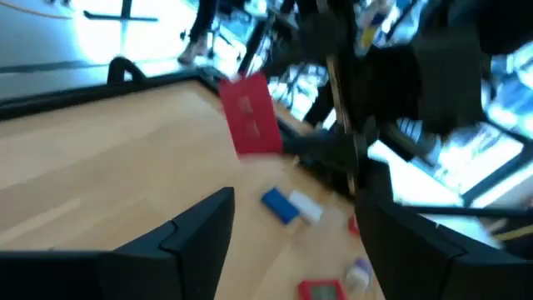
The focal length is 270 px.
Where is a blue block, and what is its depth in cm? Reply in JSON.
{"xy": [284, 209], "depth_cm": 44.5}
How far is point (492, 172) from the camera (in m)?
2.65
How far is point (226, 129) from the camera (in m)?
0.56
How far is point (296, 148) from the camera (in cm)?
19.6
